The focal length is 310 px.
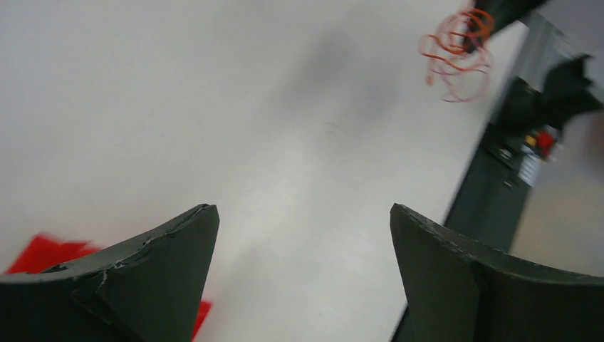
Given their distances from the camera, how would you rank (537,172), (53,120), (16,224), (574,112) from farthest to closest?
(537,172)
(574,112)
(53,120)
(16,224)

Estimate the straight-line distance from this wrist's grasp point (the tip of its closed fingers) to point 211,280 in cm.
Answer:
28.3

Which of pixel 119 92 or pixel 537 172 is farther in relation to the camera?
pixel 537 172

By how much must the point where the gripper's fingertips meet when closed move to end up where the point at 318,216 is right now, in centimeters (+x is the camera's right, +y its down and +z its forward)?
(1.8, 4.2, 28.8)

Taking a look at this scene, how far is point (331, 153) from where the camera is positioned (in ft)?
1.526

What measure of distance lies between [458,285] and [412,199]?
422 mm

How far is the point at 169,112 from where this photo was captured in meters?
0.415

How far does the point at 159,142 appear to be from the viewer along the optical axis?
0.402 meters

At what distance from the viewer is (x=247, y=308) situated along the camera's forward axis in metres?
0.384

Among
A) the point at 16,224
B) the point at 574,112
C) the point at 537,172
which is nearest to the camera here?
the point at 16,224

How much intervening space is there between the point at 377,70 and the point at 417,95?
0.083 m

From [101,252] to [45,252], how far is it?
0.903ft

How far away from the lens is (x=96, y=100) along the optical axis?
15.49 inches

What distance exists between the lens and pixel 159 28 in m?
0.440

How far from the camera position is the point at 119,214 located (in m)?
0.370

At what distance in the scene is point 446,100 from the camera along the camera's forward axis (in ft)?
1.817

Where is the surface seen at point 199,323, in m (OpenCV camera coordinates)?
(-0.119, 0.165, 0.339)

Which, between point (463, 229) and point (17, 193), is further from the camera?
point (463, 229)

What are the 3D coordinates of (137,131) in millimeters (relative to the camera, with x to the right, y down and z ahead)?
(-219, -54, 398)

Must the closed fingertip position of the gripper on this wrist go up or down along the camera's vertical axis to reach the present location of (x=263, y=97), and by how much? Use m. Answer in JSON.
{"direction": "up", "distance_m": 0.131}

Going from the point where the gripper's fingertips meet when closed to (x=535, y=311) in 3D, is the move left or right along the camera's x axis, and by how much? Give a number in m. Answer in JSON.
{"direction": "right", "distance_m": 0.043}

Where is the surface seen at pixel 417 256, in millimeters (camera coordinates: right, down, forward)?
(40, 30, 111)

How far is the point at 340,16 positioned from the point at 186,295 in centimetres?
53.4

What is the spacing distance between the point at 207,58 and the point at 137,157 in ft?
0.567

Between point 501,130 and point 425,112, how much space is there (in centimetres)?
16.6

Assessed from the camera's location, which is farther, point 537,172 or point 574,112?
point 537,172

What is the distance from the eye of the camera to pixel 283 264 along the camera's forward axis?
16.09 inches
